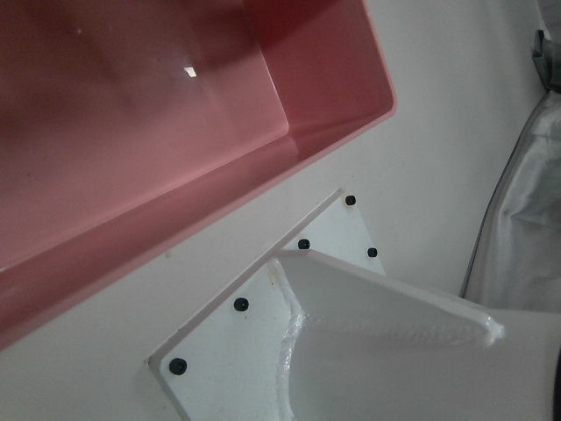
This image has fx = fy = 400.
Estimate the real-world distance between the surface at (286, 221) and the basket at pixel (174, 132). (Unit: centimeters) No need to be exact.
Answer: 12
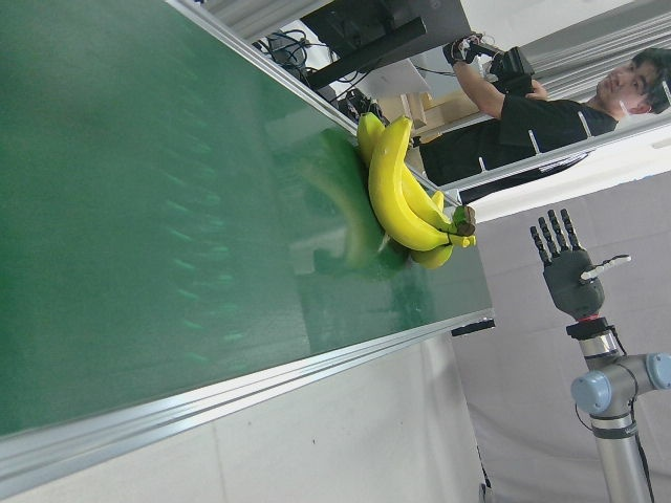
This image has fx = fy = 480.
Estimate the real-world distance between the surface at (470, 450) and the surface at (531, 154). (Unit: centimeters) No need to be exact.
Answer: 98
